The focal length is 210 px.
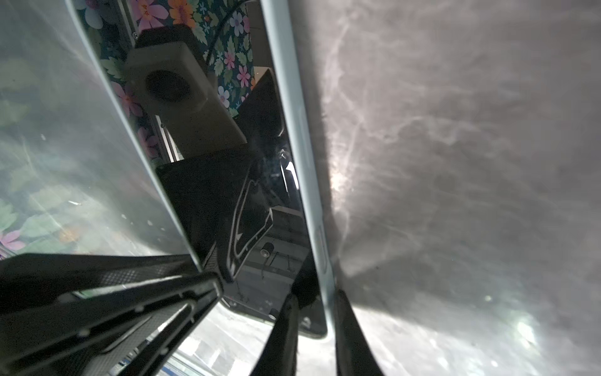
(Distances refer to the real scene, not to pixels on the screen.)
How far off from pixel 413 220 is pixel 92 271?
134 millimetres

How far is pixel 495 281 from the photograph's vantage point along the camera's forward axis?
6.7 centimetres

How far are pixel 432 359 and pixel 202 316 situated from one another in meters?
0.11

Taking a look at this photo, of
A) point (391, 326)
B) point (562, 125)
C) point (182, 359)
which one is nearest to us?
point (562, 125)

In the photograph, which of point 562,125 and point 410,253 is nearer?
point 562,125

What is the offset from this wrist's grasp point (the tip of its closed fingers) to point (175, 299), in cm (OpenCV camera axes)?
(-6.1, -0.1, 0.0)

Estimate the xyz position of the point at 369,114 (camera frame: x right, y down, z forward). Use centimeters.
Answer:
(1.6, -1.8, 6.0)

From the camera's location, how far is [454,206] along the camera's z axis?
0.06 metres

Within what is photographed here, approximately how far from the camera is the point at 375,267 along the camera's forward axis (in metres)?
0.08

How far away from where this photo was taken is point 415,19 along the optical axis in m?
0.05

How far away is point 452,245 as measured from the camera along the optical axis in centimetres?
6.8

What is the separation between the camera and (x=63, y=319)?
7.0 centimetres

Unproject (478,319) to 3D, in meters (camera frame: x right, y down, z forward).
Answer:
(0.059, 0.046, 0.076)

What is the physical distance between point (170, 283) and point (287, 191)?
0.07 metres

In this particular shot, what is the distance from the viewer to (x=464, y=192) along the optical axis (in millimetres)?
60

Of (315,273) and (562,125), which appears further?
(315,273)

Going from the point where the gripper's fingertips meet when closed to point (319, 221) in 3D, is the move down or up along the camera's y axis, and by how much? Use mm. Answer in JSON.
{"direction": "up", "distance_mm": 37}

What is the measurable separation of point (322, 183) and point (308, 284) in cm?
4.9

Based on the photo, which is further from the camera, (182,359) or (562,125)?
(182,359)

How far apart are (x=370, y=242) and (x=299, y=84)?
0.06 m

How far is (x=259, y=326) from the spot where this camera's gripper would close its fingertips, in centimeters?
6.9

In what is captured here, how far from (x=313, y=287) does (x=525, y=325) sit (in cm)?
7.5

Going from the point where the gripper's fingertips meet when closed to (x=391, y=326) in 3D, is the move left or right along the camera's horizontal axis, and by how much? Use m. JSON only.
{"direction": "right", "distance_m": 0.036}

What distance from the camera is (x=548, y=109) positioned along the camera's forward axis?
0.152 feet

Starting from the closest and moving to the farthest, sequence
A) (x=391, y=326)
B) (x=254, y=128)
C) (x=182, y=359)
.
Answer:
(x=254, y=128) < (x=391, y=326) < (x=182, y=359)

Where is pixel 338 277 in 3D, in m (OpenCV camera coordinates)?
(0.011, 0.039, 0.092)

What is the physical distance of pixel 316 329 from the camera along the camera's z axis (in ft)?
0.23
